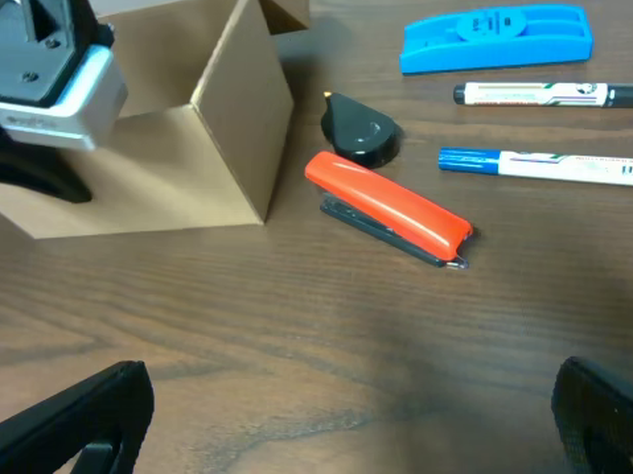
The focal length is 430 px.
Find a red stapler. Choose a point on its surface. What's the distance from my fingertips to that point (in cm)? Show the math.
Where the fingertips would meet: at (346, 391), depth ≈ 9.5 cm
Red stapler: at (368, 202), depth ≈ 24.0 cm
Ahead = object depth − fingertip depth = 24.0 − 9.5 = 14.5 cm
Right of the fingertips ≈ 1.2 cm
Down from the fingertips ≈ -5.3 cm
Distance = √(ahead² + right² + down²) = √(14.5² + 1.2² + (-5.3)²) = 15.5 cm
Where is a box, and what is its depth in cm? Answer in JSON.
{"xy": [180, 174], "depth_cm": 25.3}
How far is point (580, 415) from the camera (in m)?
0.083
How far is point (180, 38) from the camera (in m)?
0.325
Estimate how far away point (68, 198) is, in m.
0.270
